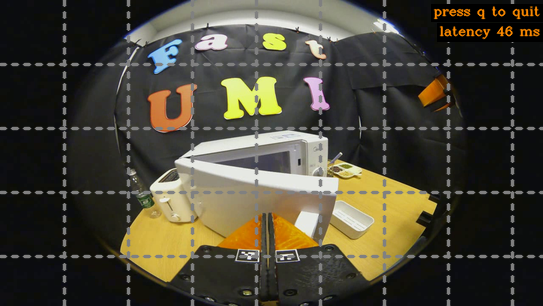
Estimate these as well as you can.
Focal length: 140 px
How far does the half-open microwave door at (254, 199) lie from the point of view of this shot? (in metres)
0.153 m
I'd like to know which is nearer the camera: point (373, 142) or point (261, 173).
Point (261, 173)
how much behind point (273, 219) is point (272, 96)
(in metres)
0.629 m
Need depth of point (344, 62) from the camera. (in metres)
0.717 m
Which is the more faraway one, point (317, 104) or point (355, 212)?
Point (317, 104)
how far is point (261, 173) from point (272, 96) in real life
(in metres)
0.727 m
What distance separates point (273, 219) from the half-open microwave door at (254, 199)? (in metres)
0.040 m
